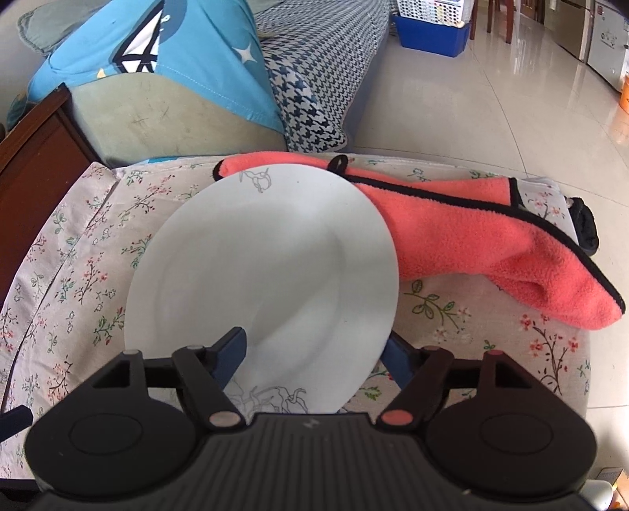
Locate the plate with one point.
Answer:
(260,267)

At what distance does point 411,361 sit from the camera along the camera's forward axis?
0.094 meters

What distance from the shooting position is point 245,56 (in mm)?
231

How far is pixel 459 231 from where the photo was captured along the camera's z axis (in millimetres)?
153

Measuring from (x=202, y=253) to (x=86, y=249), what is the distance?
0.659 feet

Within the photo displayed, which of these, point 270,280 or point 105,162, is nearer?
point 270,280

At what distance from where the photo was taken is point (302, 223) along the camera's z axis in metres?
0.207

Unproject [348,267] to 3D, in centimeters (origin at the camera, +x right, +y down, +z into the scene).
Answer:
(2.3, 0.2, 17.5)

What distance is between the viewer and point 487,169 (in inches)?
26.23

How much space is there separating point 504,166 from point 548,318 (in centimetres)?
71.2

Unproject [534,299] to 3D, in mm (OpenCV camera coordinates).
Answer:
(145, 23, 148)

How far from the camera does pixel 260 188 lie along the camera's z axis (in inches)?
8.96

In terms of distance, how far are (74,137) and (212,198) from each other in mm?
330

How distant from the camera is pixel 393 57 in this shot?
1.172m

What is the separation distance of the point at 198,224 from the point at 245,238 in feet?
0.162

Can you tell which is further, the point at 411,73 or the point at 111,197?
the point at 411,73

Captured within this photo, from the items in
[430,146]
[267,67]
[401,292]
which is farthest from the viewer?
[430,146]

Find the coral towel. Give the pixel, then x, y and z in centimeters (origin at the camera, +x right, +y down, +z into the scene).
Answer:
(491, 244), at (10.6, -1.2, 14.7)

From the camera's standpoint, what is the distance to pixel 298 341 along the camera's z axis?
0.546 ft
